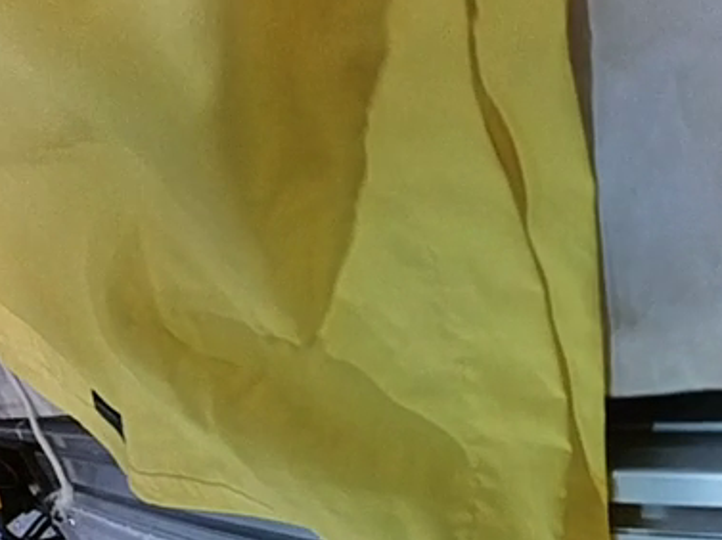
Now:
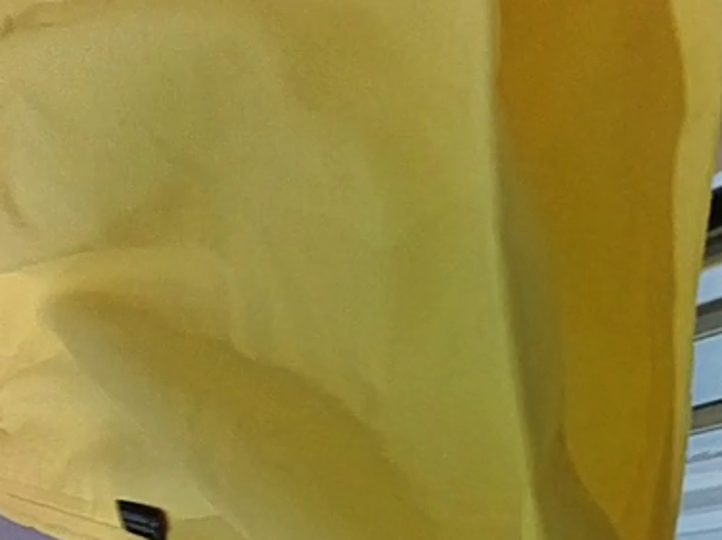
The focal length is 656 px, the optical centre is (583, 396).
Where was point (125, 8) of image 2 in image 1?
out of view
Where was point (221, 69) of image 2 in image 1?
[179, 111]
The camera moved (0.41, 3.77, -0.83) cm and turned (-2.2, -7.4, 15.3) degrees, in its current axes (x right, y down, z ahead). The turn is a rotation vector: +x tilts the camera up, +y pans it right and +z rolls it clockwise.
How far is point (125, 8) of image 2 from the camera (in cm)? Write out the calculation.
Match in image 1: out of view, so can't triangulate
Depth by eye ≈ 12.3 cm
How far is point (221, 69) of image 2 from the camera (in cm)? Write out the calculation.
Match in image 1: (179, 111)
Lens distortion: too large to triangulate
Depth by eye ≈ 12.9 cm
